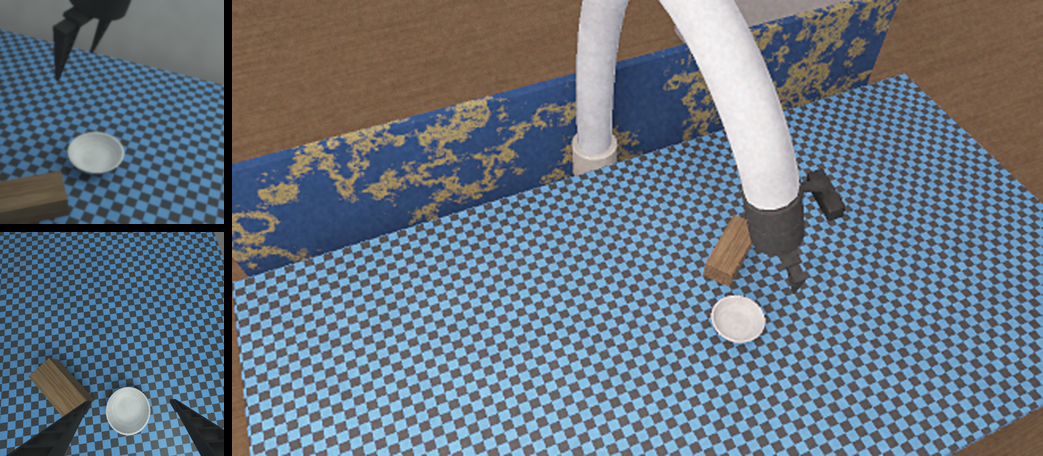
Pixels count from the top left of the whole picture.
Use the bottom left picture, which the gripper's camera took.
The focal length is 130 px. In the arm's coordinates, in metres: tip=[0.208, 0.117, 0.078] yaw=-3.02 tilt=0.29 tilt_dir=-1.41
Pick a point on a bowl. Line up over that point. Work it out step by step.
Bowl: at (127, 411)
Where the gripper would land: (131, 387)
Error right in the image ≈ -0.009 m
Error up in the image ≈ -0.049 m
Image right, in the arm's axes = (cos(yaw), sin(yaw)) = (cos(-3.02), sin(-3.02)) = (-0.993, -0.121)
Image up, in the arm's axes = (-sin(yaw), cos(yaw)) = (0.121, -0.993)
Move = error right × image right + error up × image up = -0.009 × (-0.993, -0.121) + (-0.049) × (0.121, -0.993) = (0.003, 0.050) m
Goal = tip + move = (0.208, 0.117) + (0.003, 0.050) = (0.211, 0.167) m
Distance to move = √(0.003² + 0.050²) = 0.050 m
Lined up to begin with (within 0.02 m)? 0.050 ≥ 0.02, so no
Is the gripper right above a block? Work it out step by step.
Block: at (60, 386)
Where the gripper would land: (131, 387)
Error right in the image ≈ -0.137 m
Error up in the image ≈ 0.006 m
Image right, in the arm's axes = (cos(yaw), sin(yaw)) = (cos(-3.02), sin(-3.02)) = (-0.993, -0.121)
Image up, in the arm's axes = (-sin(yaw), cos(yaw)) = (0.121, -0.993)
Move = error right × image right + error up × image up = -0.137 × (-0.993, -0.121) + 0.006 × (0.121, -0.993) = (0.137, 0.011) m
Goal = tip + move = (0.208, 0.117) + (0.137, 0.011) = (0.345, 0.128) m
Distance to move = √(0.137² + 0.011²) = 0.137 m
Lined up (within 0.02 m)? 0.137 ≥ 0.02, so no
